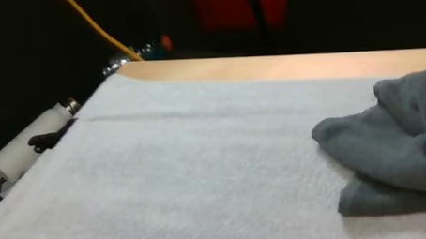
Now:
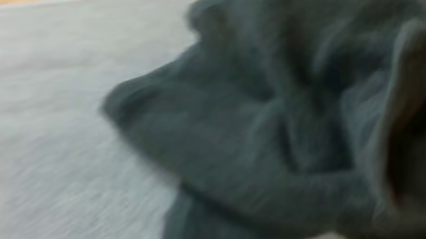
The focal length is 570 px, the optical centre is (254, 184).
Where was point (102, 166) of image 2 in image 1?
[305, 165]
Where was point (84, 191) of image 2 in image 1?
[292, 177]
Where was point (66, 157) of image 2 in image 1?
[282, 159]
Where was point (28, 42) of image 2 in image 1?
[267, 99]
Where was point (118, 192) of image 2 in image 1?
[313, 179]
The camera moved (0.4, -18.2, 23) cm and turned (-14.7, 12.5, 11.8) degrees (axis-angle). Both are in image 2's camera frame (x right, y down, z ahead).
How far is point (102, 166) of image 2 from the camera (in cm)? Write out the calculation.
In image 1: (305, 165)
Lens distortion: small
With the camera's turn undone = (305, 165) rotated by (14.7, -12.5, -11.8) degrees = (159, 16)
Disparity in y = 16 - 166 = -150 px
Pixels from centre = 16 - 184 = -168 px
Depth = (focal length · move down - pixels from centre · move ahead) / disparity = (570 · (-18.2) - (-168) · 23) / (-150) = (-10374 - (-3864)) / (-150) = -6510 / (-150) = 43.4 cm
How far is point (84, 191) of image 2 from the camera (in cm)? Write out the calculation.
In image 1: (292, 177)
Lens distortion: small
With the camera's turn undone = (292, 177) rotated by (14.7, -12.5, -11.8) degrees = (148, 32)
Disparity in y = 32 - 191 = -159 px
Pixels from centre = 32 - 184 = -152 px
Depth = (focal length · move down - pixels from centre · move ahead) / disparity = (570 · (-18.2) - (-152) · 23) / (-159) = (-10374 - (-3496)) / (-159) = -6878 / (-159) = 43.3 cm
